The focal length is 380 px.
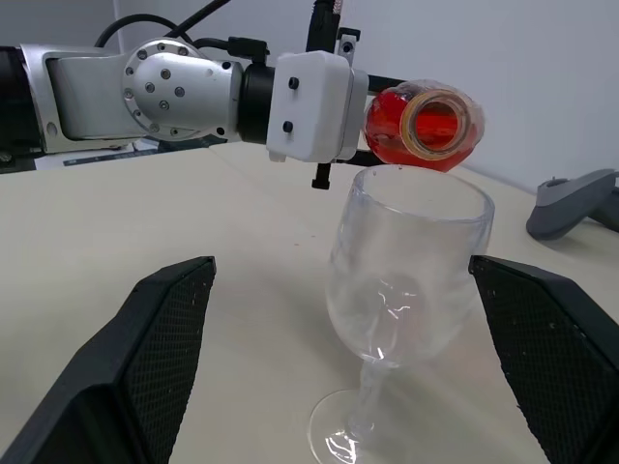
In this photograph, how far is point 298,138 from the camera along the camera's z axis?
19.8 centimetres

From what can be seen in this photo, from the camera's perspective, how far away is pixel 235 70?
23.1cm

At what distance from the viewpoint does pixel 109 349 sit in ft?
0.199

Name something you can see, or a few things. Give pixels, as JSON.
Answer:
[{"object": "wine glass", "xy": [406, 281]}]

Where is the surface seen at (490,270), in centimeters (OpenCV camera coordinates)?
(4.8, 1.0, 9.6)

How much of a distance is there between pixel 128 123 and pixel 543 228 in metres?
0.524

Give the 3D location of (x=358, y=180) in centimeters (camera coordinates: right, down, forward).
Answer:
(2.7, -2.4, 18.7)

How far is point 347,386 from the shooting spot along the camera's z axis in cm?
29.7

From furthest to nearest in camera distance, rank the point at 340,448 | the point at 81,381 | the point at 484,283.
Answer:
the point at 340,448, the point at 484,283, the point at 81,381

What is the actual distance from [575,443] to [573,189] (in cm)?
57.0

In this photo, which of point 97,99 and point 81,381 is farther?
point 97,99

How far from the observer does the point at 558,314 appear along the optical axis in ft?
0.226

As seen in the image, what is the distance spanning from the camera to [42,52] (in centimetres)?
21.4

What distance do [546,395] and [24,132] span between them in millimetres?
268

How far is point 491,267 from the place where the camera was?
96mm

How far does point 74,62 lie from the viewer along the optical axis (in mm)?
219

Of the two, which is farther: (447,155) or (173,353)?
(447,155)

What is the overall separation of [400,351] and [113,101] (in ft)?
0.715
